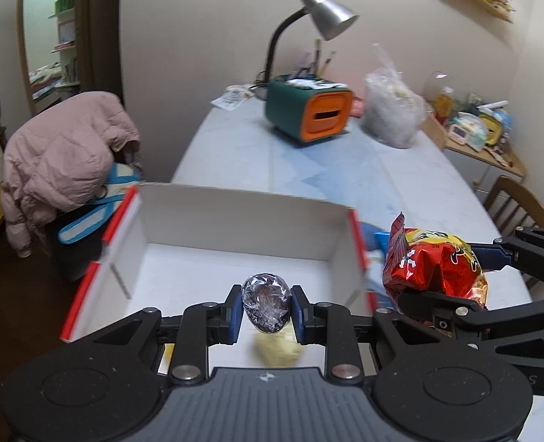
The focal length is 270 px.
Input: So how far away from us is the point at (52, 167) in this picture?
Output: 24.2 inches
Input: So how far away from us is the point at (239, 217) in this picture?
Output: 13.6 inches
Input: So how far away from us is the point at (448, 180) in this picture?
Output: 26.1 inches
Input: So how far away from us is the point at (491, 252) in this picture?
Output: 5.9 inches
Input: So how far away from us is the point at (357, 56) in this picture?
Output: 35.6 inches
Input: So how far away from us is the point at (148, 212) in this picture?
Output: 13.3 inches
